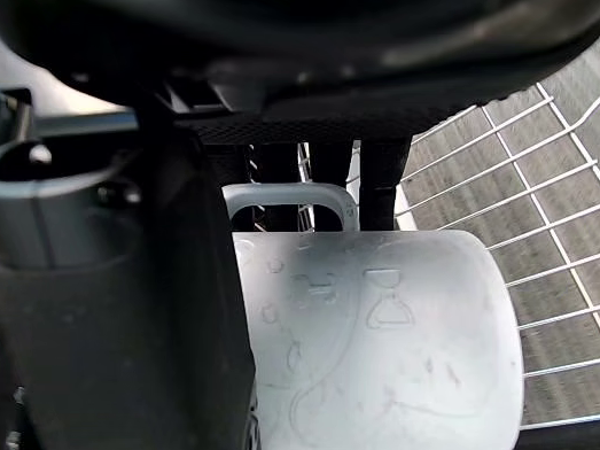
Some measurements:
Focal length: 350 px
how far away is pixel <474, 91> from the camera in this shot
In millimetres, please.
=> ~53 mm.
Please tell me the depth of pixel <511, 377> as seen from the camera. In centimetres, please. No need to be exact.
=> ~8 cm.
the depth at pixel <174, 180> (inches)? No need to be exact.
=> ~2 in.
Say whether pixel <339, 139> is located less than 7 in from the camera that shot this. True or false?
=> True.
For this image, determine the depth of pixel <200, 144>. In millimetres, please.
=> ~62 mm.
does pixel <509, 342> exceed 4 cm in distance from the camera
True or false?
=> True.
